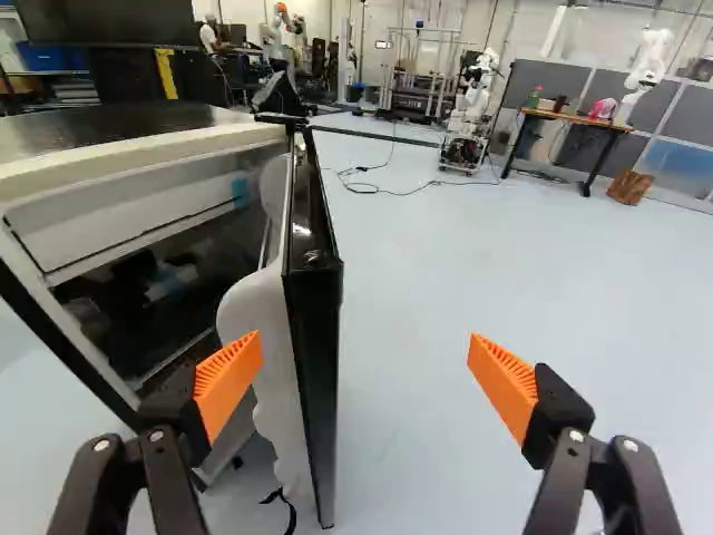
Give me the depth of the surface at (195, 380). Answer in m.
0.13

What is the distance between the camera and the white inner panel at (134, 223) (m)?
0.40

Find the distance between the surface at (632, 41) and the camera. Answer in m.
4.91

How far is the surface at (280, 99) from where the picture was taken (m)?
4.67

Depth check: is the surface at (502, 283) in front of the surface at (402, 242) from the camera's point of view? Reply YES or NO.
YES

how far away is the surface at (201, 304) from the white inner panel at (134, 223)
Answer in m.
0.36

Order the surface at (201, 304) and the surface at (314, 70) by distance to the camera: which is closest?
surface at (201, 304)

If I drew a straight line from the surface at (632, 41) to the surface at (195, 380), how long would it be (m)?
8.56

